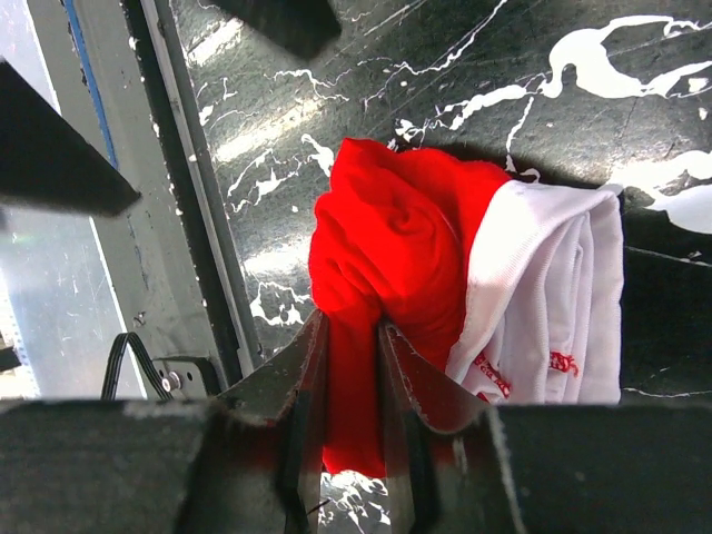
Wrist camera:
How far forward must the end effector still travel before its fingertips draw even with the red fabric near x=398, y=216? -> 11 millimeters
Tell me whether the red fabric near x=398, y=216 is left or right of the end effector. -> Right
